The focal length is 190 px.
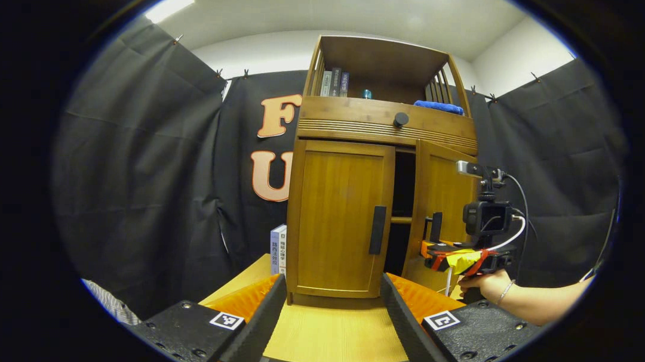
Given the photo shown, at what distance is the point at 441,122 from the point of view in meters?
0.474

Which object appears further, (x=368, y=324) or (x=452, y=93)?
(x=452, y=93)

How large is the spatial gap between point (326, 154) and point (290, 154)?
2.022 feet

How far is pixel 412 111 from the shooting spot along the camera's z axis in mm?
489

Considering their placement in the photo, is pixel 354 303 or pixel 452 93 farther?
pixel 452 93

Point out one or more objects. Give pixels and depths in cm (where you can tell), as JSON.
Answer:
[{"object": "boxed book", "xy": [278, 248], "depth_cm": 71.4}, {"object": "cabinet", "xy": [372, 126], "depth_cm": 49.8}, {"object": "table", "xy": [330, 336]}, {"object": "blue cloth", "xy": [438, 106], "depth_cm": 50.4}, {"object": "drawer knob", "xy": [400, 120], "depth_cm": 45.3}]

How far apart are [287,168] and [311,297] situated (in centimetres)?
77.2

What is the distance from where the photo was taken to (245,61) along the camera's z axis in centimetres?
121.5

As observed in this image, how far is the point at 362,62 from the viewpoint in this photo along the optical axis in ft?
2.445

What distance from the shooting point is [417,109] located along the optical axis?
1.600 feet

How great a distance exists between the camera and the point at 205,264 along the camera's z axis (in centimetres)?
88.7

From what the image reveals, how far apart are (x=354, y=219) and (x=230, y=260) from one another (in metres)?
0.999

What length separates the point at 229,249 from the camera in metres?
1.055

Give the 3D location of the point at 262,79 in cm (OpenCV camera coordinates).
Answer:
(-43.9, -81.8, 113.9)

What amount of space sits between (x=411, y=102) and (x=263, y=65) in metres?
1.144

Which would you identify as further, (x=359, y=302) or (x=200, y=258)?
(x=200, y=258)

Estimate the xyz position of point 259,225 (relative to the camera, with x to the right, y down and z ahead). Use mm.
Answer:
(-391, 307, 1106)

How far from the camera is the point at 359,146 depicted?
49.4 centimetres
